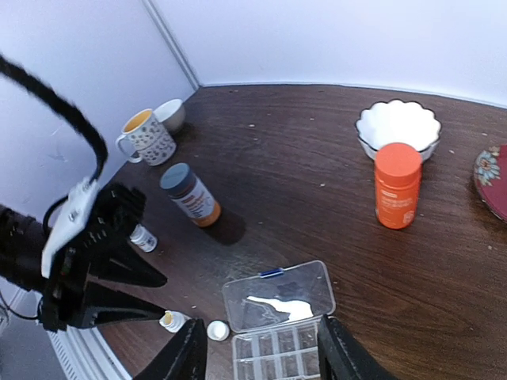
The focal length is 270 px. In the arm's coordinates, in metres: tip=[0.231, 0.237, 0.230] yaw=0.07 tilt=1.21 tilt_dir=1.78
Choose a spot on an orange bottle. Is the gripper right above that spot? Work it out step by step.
Orange bottle: at (398, 162)
Spot straight below the gripper: (332, 368)
Error right in the picture ~ 0.116 m
Error up in the picture ~ 0.170 m
Picture right, in the arm's axes = (cos(yaw), sin(yaw)) = (cos(0.07), sin(0.07)) = (0.998, 0.070)
Picture up, in the arm's axes = (-sin(yaw), cos(yaw)) = (-0.070, 0.998)
Move = error right * picture right + error up * picture up = 0.116 * (0.998, 0.070) + 0.170 * (-0.070, 0.998) = (0.104, 0.178) m
Goal = tip + move = (0.231, 0.237) + (0.104, 0.178) = (0.335, 0.415) m
Distance to move = sqrt(0.104**2 + 0.178**2) = 0.206 m
Lined up (within 0.02 m)? 0.206 >= 0.02, so no
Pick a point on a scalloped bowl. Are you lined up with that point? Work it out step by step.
Scalloped bowl: at (393, 122)
Spot straight below the gripper: (332, 368)
Error right in the picture ~ 0.177 m
Error up in the picture ~ 0.341 m
Picture right, in the arm's axes = (cos(yaw), sin(yaw)) = (cos(0.07), sin(0.07)) = (0.998, 0.070)
Picture up, in the arm's axes = (-sin(yaw), cos(yaw)) = (-0.070, 0.998)
Move = error right * picture right + error up * picture up = 0.177 * (0.998, 0.070) + 0.341 * (-0.070, 0.998) = (0.153, 0.353) m
Goal = tip + move = (0.231, 0.237) + (0.153, 0.353) = (0.384, 0.590) m
Distance to move = sqrt(0.153**2 + 0.353**2) = 0.385 m
Lined up (within 0.02 m)? 0.385 >= 0.02, so no
